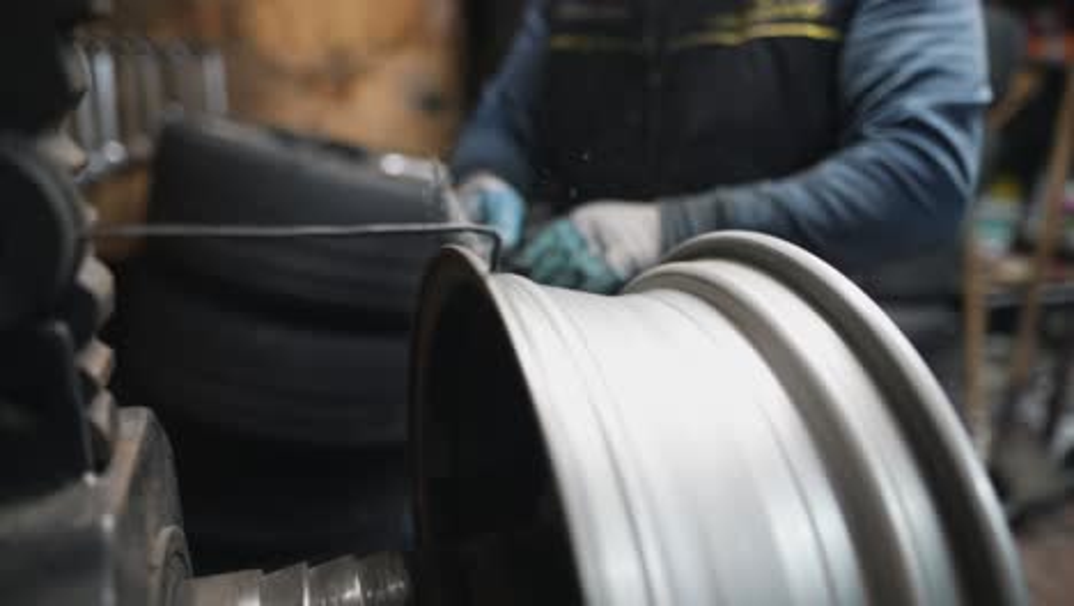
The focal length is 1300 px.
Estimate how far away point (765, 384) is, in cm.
83.1
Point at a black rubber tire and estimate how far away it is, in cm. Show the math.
Location: (292, 198)
Edge pixels: (154, 173), (425, 262)
Apparent span = √((425 − 154)² + (262 − 173)²) = 285 px
Physical span ≈ 34.2 cm
Depth = focal length × physical span ÷ apparent span = 1300 × 34.2 ÷ 285 = 156.0 cm
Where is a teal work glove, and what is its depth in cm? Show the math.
Location: (595, 246)
Edge pixels: (519, 267), (659, 228)
Apparent span = √((659 − 519)² + (267 − 228)²) = 145 px
Physical span ≈ 12.6 cm
Depth = focal length × physical span ÷ apparent span = 1300 × 12.6 ÷ 145 = 113.0 cm
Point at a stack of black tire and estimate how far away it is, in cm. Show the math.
Location: (281, 343)
Edge pixels: (267, 131), (290, 558)
Apparent span = √((290 − 267)² + (558 − 131)²) = 428 px
Physical span ≈ 51.5 cm
Depth = focal length × physical span ÷ apparent span = 1300 × 51.5 ÷ 428 = 156.4 cm
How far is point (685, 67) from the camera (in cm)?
116.4
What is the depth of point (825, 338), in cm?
83.2
